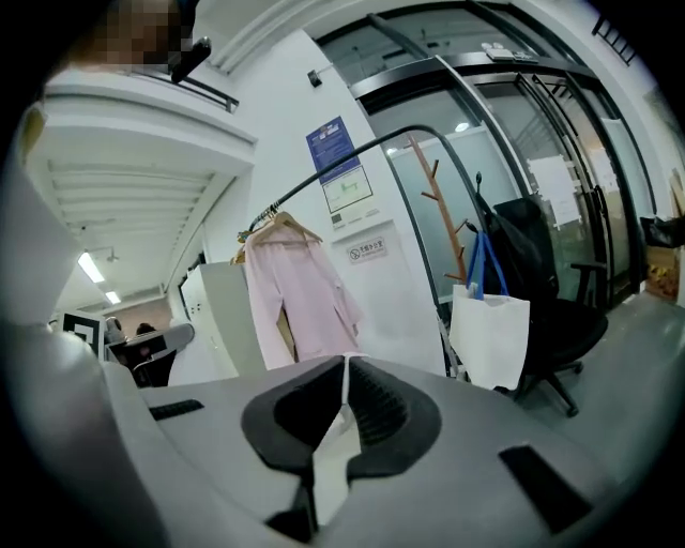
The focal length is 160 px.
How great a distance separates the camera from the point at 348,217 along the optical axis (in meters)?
0.975

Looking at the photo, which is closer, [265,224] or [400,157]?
[265,224]

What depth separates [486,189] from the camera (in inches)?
35.84

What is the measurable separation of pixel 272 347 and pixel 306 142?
4.379 ft

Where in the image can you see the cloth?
[331,443]

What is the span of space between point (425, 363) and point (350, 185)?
1.274 metres

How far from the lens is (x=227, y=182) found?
1.388m

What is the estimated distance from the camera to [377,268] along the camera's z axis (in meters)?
1.002

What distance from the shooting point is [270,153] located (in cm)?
114.8

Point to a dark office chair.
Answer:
(551, 309)

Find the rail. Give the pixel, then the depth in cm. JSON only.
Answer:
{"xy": [358, 151], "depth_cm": 51.5}

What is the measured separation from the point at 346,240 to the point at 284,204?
59.2cm

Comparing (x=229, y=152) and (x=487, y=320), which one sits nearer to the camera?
(x=487, y=320)

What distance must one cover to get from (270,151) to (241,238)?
3.734 feet

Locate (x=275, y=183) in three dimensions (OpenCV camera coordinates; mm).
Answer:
(-589, -762, 1169)

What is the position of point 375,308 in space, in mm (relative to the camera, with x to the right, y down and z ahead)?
(186, 217, 1053)

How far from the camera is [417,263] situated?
0.885m

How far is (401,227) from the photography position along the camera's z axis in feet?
2.884

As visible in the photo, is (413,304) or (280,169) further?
(280,169)

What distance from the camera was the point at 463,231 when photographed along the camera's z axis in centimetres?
104.2
